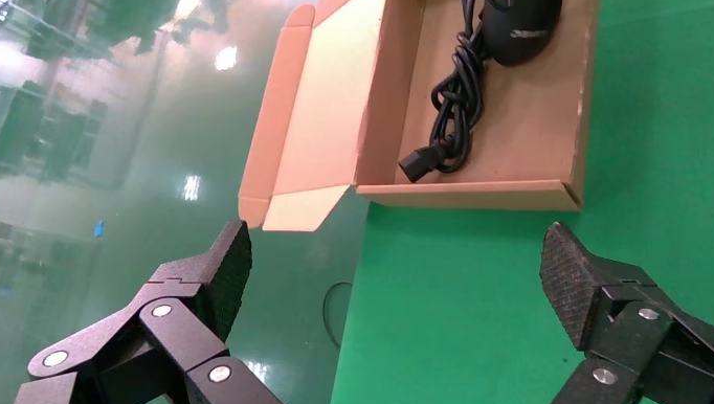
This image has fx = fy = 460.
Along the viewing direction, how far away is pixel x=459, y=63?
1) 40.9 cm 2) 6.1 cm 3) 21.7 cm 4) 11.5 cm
1) 40.9 cm
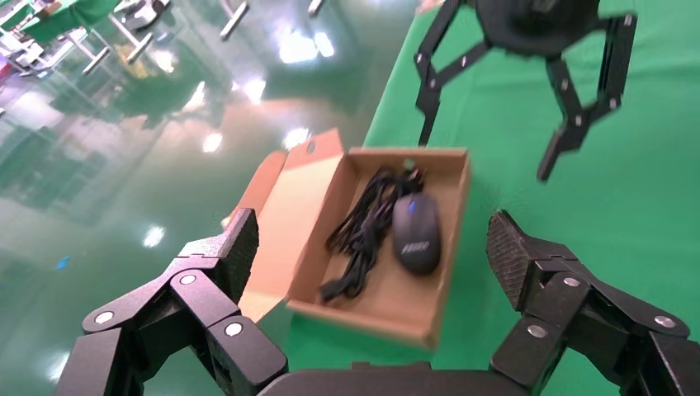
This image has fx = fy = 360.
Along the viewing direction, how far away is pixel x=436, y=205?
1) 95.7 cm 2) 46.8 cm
2) 46.8 cm
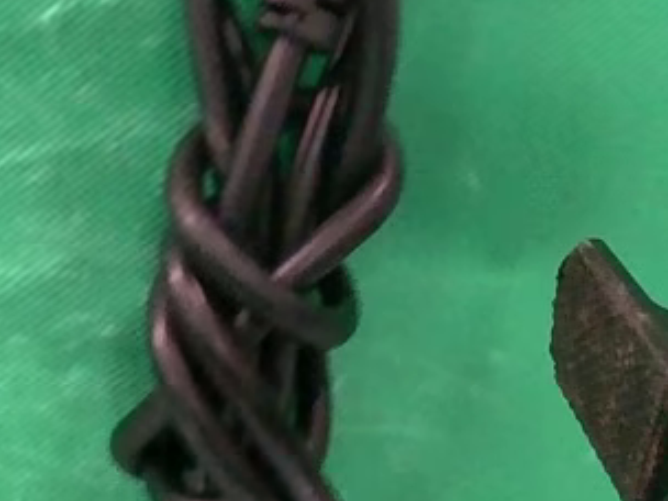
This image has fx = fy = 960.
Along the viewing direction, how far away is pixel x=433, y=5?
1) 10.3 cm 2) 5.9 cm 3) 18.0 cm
3) 18.0 cm
